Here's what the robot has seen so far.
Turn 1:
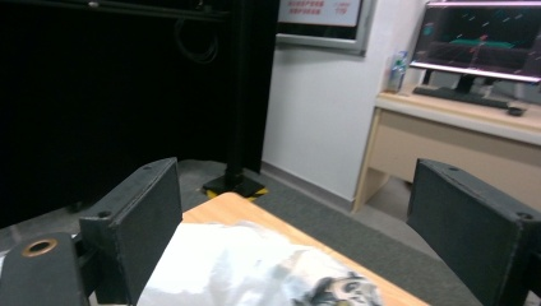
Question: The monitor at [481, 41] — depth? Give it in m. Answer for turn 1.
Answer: 1.39

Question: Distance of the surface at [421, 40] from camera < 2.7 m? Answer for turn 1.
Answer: yes

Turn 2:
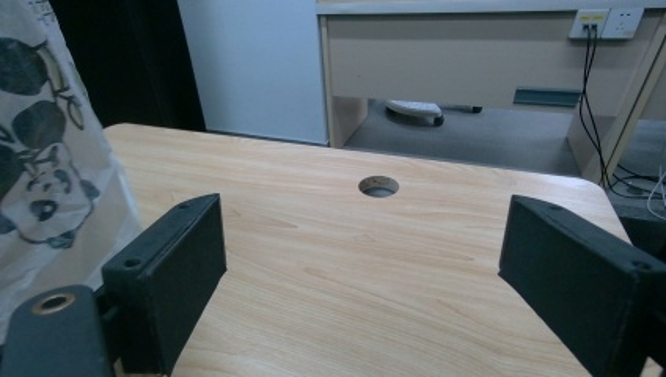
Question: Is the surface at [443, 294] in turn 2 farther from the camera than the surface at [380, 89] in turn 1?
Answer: no

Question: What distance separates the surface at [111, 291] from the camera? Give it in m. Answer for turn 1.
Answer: 0.06

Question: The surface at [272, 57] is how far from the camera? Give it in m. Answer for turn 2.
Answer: 1.58

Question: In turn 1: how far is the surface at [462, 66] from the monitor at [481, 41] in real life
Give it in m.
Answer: 0.14

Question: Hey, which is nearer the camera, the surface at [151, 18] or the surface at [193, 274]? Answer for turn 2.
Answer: surface at [193, 274]

